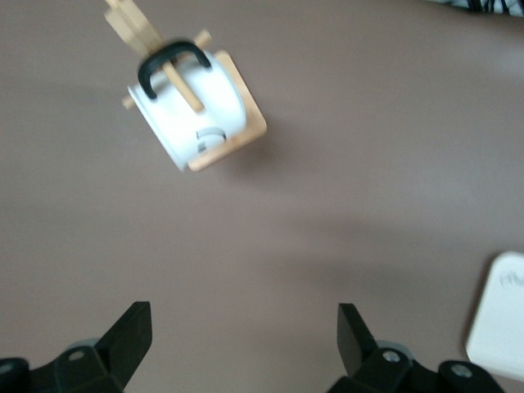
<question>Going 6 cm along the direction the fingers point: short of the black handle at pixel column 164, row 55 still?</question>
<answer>yes</answer>
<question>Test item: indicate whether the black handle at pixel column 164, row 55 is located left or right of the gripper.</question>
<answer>Left, no doubt.</answer>
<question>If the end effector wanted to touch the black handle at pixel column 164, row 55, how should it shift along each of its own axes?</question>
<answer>Move 7.2 cm left, 17.2 cm up and 11.0 cm forward.</answer>
